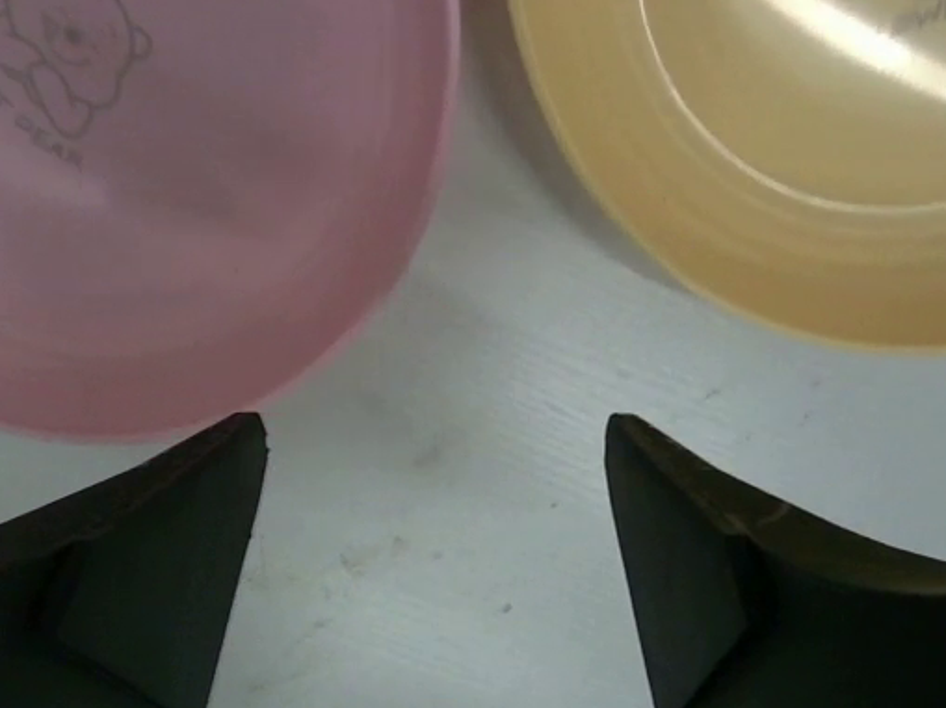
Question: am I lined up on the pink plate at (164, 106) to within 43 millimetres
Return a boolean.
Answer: False

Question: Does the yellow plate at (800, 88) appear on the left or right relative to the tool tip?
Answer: Right.

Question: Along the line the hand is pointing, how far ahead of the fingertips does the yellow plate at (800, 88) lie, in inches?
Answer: 2.9 inches.

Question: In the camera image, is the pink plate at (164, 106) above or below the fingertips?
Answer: Above.

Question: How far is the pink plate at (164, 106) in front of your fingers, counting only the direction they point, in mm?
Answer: 79 millimetres.

